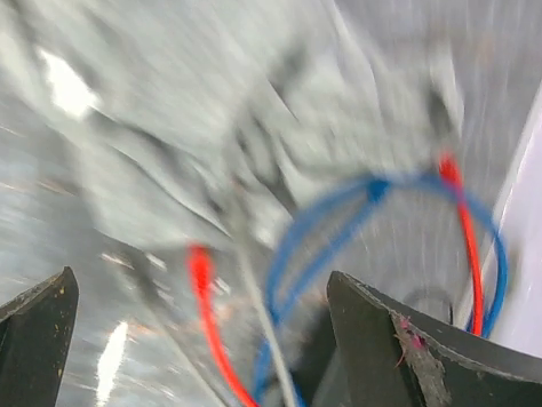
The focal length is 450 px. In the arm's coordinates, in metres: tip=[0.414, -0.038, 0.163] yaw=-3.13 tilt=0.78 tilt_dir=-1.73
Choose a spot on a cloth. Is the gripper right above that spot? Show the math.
Cloth: pixel (224, 64)
Where the gripper would land: (171, 235)
Gap right in the image ≈ 0.028 m
Gap up in the image ≈ 0.095 m
Image right, in the arm's axes = (cos(yaw), sin(yaw)) = (cos(-3.13), sin(-3.13)) = (-1.000, -0.012)
Image up, in the arm's axes = (-sin(yaw), cos(yaw)) = (0.012, -1.000)
Move = gap right * image right + gap up * image up = 0.028 * (-1.000, -0.012) + 0.095 * (0.012, -1.000) = (-0.027, -0.095) m
Goal = tip + move = (0.414, -0.038) + (-0.027, -0.095) = (0.387, -0.133) m
Distance to move = sqrt((-0.027)^2 + (-0.095)^2) = 0.099 m
Lined up (within 0.02 m)? 0.099 >= 0.02, so no
